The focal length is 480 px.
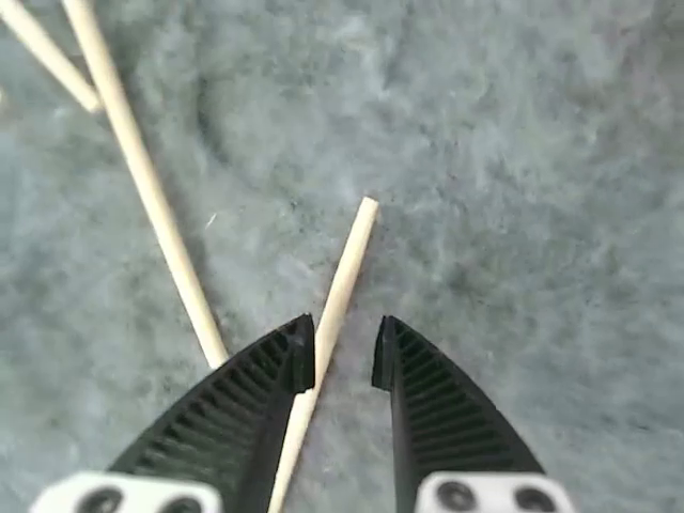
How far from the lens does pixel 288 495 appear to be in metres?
0.14

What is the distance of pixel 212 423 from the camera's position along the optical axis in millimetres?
91

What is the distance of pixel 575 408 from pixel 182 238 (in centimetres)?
12.0

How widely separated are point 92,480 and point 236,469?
0.02 meters

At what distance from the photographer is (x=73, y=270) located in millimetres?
140

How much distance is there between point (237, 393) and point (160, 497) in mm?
30

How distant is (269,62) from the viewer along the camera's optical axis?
131 millimetres

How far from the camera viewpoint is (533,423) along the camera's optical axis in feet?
0.45

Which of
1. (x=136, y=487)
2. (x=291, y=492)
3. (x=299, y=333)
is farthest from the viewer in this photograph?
(x=291, y=492)

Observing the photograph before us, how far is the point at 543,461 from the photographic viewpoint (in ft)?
0.45

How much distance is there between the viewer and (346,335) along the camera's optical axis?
5.40 inches

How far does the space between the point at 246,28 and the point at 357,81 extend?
3.3cm

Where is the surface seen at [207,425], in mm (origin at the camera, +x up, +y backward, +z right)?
(-32, -91, -27)

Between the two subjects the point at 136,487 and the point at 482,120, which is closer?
the point at 136,487

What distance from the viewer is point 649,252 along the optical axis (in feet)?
0.43

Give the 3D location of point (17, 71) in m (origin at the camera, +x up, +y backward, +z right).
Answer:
(0.052, -0.135, -0.094)

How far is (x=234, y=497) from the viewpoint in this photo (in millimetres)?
75

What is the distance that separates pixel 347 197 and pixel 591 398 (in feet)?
0.29

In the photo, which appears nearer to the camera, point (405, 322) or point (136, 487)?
point (136, 487)

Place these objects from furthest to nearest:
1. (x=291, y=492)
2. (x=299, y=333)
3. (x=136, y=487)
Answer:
(x=291, y=492)
(x=299, y=333)
(x=136, y=487)

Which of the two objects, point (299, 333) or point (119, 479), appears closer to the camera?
point (119, 479)

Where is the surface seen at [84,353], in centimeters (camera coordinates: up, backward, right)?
(-2.8, -14.3, -7.9)
